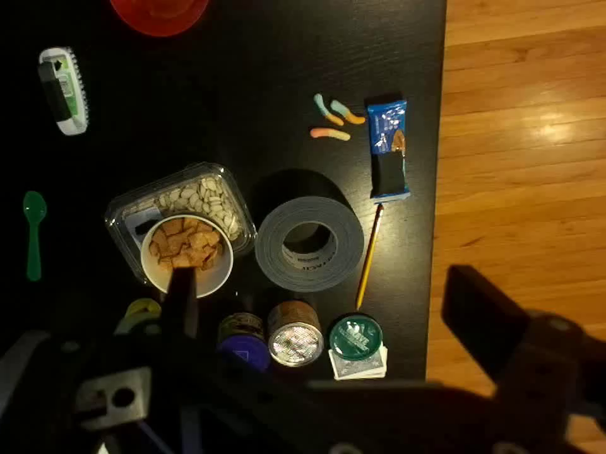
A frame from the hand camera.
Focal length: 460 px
In a horizontally mirrored copy of this shot, the blue wrapper sits on which side of the tape roll, right or left?
left
After a horizontal flip of the picture, would the blue wrapper sit further to the left or right than the tape roll?
left
